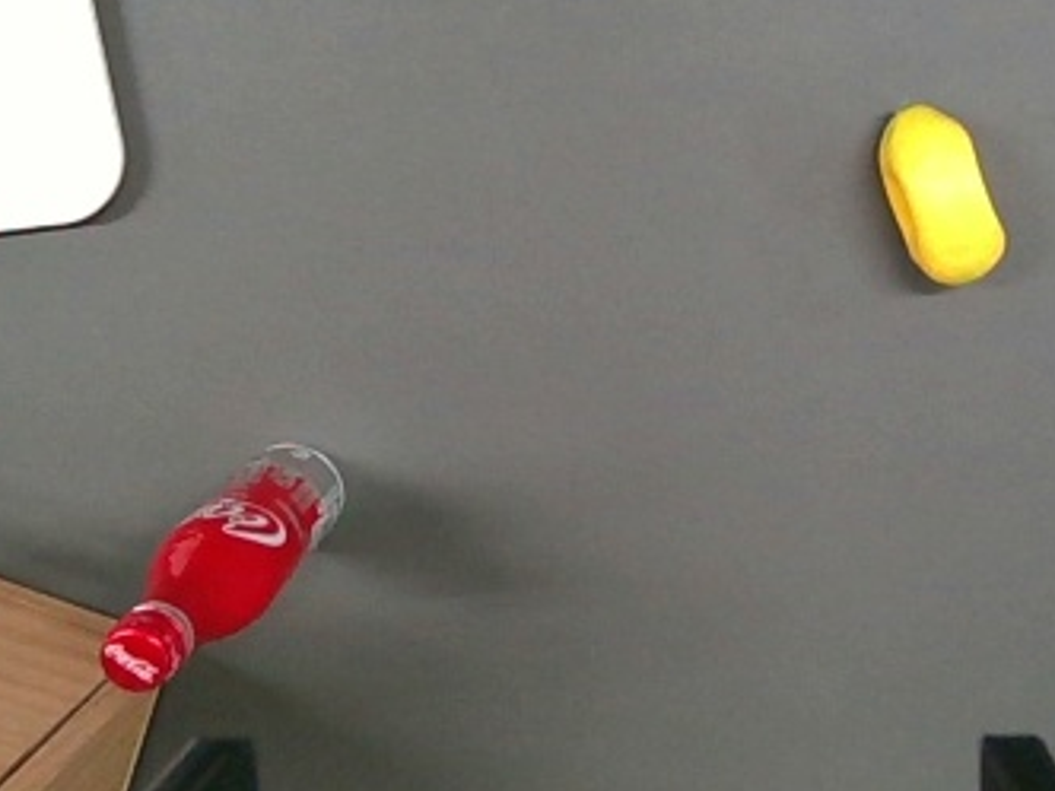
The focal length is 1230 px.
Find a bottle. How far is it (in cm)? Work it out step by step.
Location: (233, 554)
Opposite edges: (177, 527), (263, 612)
Apparent size = sqrt((263 - 177)**2 + (612 - 527)**2) = 121 px
Real size ~ 5.1 cm
Distance = focal length * real size / apparent size = 1230 * 5.1 / 121 = 51.8 cm
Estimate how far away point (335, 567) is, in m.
0.632
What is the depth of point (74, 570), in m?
0.630
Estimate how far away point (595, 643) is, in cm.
64.3
